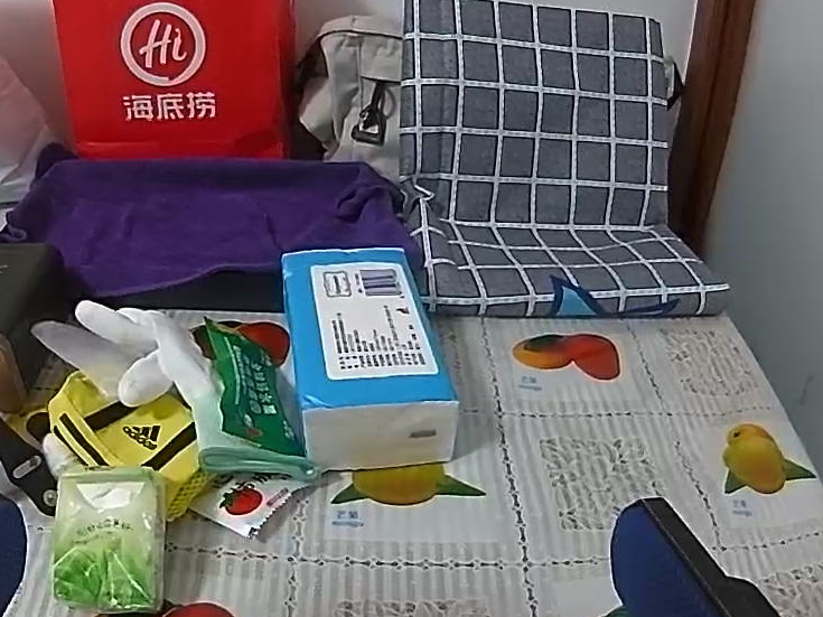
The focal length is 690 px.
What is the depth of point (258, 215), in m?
0.646
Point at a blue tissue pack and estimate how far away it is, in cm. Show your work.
Location: (376, 391)
Edges: (293, 366), (438, 348)
Apparent span = sqrt((438 - 293)^2 + (366 - 348)^2) = 146 px
True span: about 8.7 cm
Depth = focal length * true span / apparent span = 690 * 8.7 / 146 = 41.1 cm
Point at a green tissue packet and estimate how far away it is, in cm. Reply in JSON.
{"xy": [110, 512], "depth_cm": 32.4}
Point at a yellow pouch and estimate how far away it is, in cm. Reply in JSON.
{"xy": [152, 437], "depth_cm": 39.6}
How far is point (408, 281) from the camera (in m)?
0.464
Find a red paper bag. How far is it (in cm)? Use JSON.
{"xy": [171, 12], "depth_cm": 60.9}
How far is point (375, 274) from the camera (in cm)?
46.7
